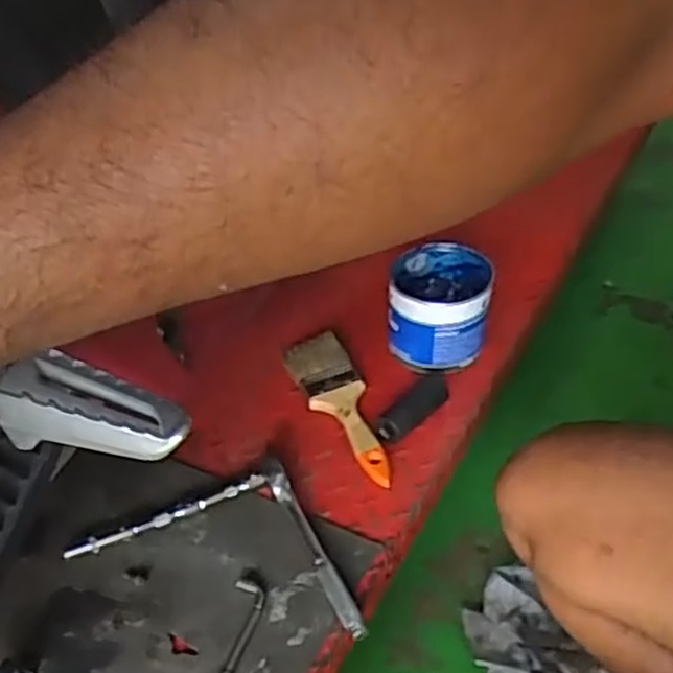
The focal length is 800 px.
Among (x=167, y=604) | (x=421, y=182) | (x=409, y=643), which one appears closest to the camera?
(x=421, y=182)

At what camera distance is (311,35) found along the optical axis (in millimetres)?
198

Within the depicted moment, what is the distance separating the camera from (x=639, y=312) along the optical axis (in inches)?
45.03

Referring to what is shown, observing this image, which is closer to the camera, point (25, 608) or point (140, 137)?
point (140, 137)

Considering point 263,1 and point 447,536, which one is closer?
point 263,1

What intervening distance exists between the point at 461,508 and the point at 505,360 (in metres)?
0.170

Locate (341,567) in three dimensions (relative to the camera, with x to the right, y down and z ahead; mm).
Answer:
(4, 200, 666)

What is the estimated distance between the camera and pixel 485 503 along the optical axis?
0.890 metres

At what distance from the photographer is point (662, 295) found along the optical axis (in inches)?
46.67

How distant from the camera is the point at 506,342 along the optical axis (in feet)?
2.779

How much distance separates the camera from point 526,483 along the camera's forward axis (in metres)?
0.586

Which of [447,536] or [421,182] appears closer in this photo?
[421,182]

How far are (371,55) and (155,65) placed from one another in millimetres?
51

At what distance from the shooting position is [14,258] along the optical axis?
18.9 centimetres

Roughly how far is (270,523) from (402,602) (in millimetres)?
203

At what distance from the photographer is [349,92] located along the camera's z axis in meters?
0.202

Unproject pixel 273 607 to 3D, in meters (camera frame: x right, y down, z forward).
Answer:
(-0.052, 0.223, 0.627)

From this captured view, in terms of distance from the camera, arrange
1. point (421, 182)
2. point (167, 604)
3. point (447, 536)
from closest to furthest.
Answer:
point (421, 182)
point (167, 604)
point (447, 536)

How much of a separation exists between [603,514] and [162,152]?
431mm

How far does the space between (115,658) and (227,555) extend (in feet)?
0.425

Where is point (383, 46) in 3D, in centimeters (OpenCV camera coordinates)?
(1.0, -6.5, 20.0)

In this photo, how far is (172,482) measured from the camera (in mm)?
734

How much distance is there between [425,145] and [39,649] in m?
0.569
